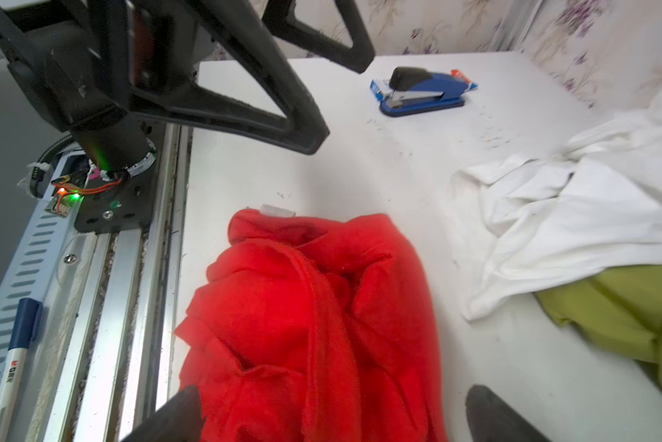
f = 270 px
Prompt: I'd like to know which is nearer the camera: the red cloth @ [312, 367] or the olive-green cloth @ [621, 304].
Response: The red cloth, it seems.

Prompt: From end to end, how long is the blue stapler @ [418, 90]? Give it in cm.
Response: Roughly 15.9 cm at its longest.

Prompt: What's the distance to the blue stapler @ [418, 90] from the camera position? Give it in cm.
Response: The depth is 43.6 cm.

